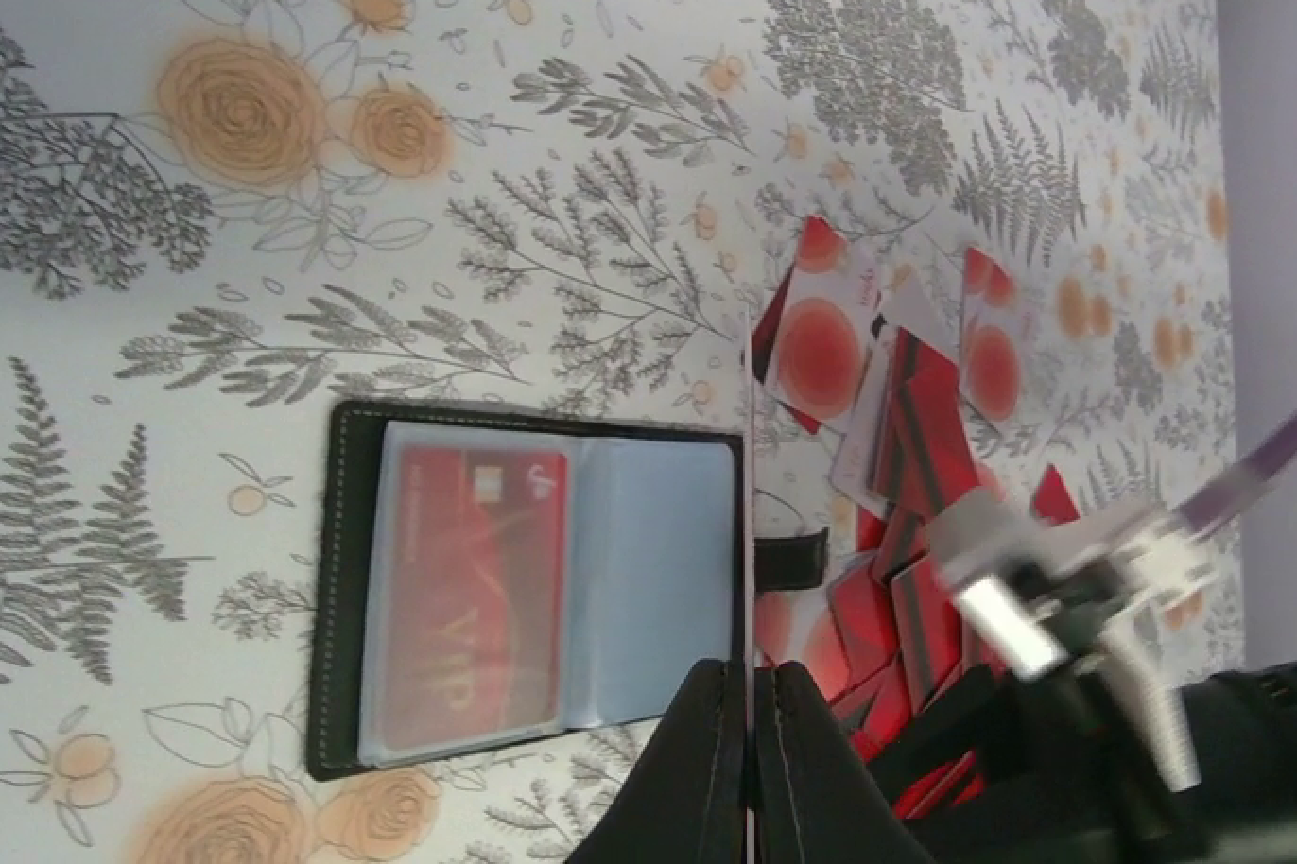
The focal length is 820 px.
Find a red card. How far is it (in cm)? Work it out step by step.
Location: (469, 683)
Edges: (464, 738), (474, 451)
Apparent size = sqrt((474 - 464)^2 + (738 - 451)^2) = 287 px
Real size: about 8.6 cm
Depth = focal length * real size / apparent size = 820 * 8.6 / 287 = 24.6 cm
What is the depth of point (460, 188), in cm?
25.9
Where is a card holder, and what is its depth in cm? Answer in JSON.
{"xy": [653, 475], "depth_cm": 29.1}
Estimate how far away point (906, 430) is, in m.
0.40
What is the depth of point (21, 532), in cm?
18.6
